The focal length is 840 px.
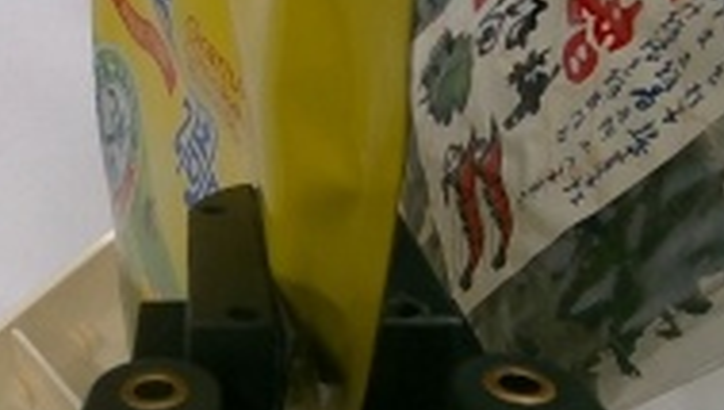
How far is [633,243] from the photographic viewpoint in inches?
7.06

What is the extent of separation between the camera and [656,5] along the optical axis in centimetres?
17.9

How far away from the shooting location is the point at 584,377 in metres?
0.189

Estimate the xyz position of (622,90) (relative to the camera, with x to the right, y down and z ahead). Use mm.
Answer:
(53, -24, 185)

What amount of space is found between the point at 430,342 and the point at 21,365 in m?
0.200

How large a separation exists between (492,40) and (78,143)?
0.183 metres

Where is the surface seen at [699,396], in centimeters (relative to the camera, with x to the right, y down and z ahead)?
(6.2, 3.6, 17.1)

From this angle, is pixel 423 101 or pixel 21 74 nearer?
pixel 423 101

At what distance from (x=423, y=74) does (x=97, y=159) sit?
0.471 feet

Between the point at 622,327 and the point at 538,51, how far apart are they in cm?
7.1

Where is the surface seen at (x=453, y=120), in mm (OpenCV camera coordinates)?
(25, -24, 245)

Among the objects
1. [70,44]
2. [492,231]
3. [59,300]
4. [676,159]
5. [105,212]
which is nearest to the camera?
[676,159]

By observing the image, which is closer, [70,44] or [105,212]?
[105,212]

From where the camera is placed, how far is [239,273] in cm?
8.4

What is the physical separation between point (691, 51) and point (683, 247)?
1.46 inches

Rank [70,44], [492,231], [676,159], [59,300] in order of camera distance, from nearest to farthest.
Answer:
[676,159]
[492,231]
[59,300]
[70,44]

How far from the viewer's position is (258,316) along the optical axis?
0.256 feet

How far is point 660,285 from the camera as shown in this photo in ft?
0.567

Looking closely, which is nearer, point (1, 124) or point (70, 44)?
point (1, 124)

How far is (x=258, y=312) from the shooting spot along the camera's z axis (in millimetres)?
78

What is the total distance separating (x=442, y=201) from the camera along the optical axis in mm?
247

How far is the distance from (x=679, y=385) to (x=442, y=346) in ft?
0.351

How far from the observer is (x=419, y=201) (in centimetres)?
26.0
